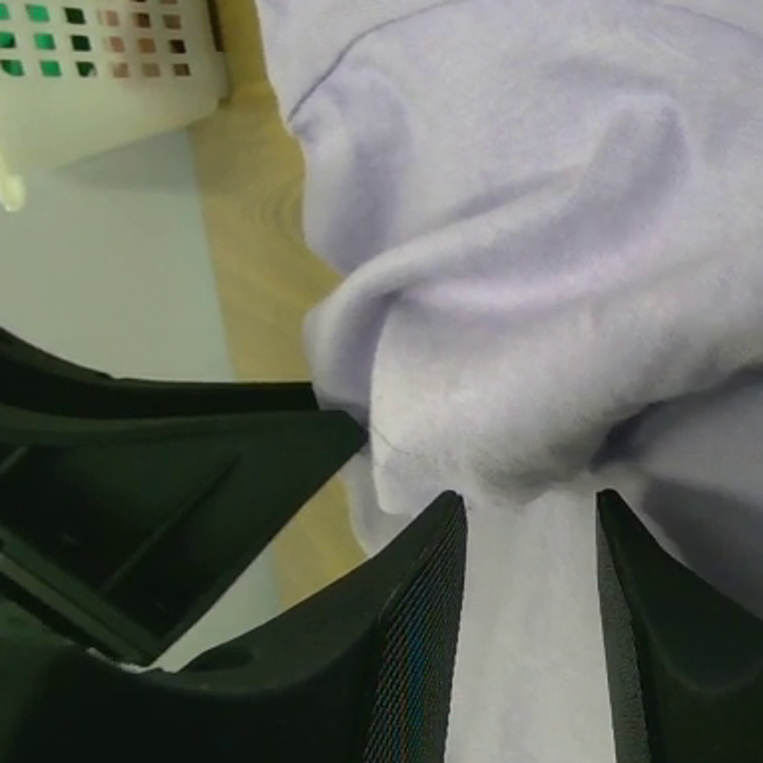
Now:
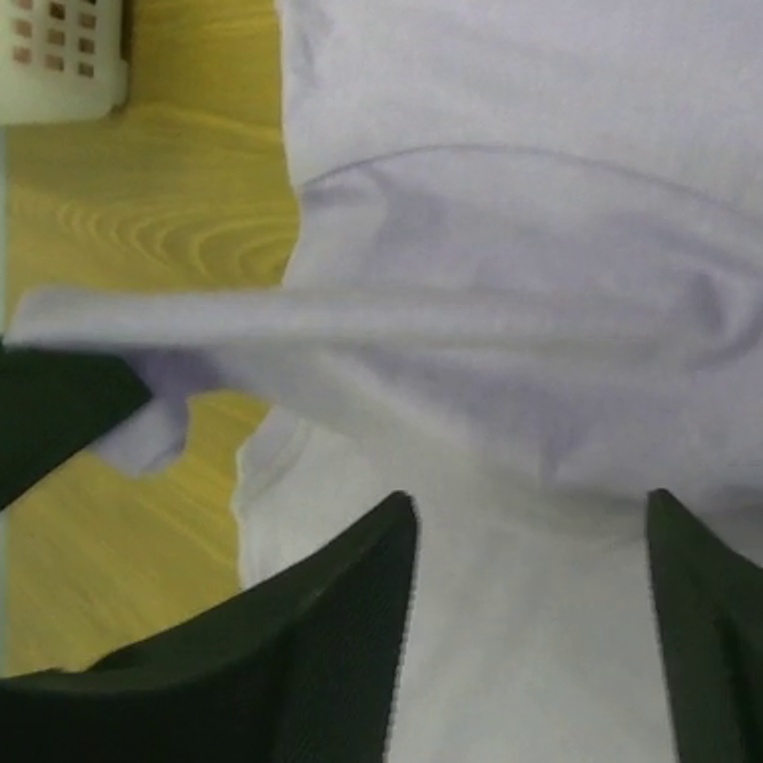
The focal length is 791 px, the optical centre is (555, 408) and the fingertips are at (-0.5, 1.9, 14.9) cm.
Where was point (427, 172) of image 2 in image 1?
[368, 66]
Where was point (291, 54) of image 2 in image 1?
out of view
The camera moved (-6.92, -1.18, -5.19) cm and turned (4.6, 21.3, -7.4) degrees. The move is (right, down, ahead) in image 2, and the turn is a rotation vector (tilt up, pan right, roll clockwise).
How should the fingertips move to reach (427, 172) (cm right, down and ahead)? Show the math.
Same point in image 1: (368, 66)
Lens distortion: small
Corrected for the turn = (368, 66) rotated by (-4.6, -21.3, 7.4) degrees = (77, 46)
Disparity in x = 77 − 427 = -350 px
Pixels from centre = 77 − 555 = -478 px
Depth = (focal length × move right − pixels from centre × move ahead) / disparity = (791 × (-6.92) − (-478) × (-5.19)) / (-350) = (-5473.72 − 2480.82) / (-350) = -7954.54 / (-350) = 22.7 cm
Right of the camera = (x − centre x) × depth / focal length = (427 − 555) × 22.7 / 791 = -3.7 cm
Down from the camera = (y − centre y) × depth / focal length = (172 − 408) × 22.7 / 791 = -6.8 cm
Offset = (right, down, depth) − fingertips = (-3.7, -6.8, 22.7) − (-0.5, 1.9, 14.9) = (-3.2, -8.7, 7.8) cm
If I closed now, would that point be between the fingertips? no
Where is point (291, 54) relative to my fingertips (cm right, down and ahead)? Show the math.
Same point in image 1: out of view, so can't triangulate
Depth by eye ≈ 25.3 cm
Right of the camera = (x − centre x) × depth / focal length = (291 − 555) × 25.3 / 791 = -8.4 cm
Down from the camera = (y − centre y) × depth / focal length = (54 − 408) × 25.3 / 791 = -11.3 cm
Offset = (right, down, depth) − fingertips = (-8.4, -11.3, 25.3) − (-0.5, 1.9, 14.9) = (-7.9, -13.2, 10.4) cm
If I closed now, would that point be between the fingertips? no
